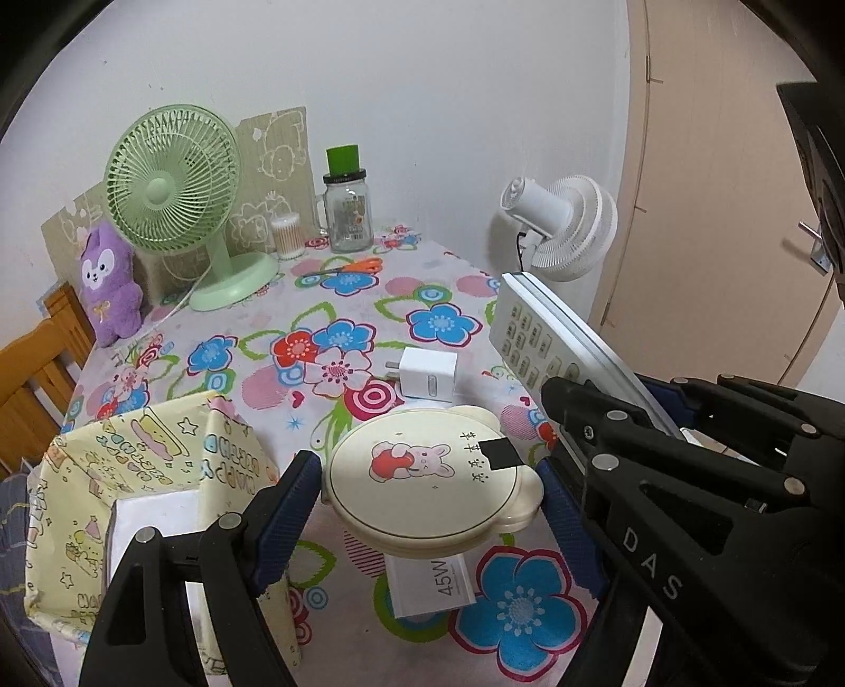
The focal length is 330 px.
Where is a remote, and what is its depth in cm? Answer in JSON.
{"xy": [534, 337], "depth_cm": 14.5}
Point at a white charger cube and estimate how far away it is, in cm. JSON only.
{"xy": [428, 372], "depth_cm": 26.0}
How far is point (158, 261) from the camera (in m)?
0.441
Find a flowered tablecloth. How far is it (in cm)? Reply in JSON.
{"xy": [328, 295], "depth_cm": 42.2}
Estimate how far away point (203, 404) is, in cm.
15.9
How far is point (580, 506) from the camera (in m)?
0.080
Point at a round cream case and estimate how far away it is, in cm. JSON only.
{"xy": [423, 476], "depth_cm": 11.1}
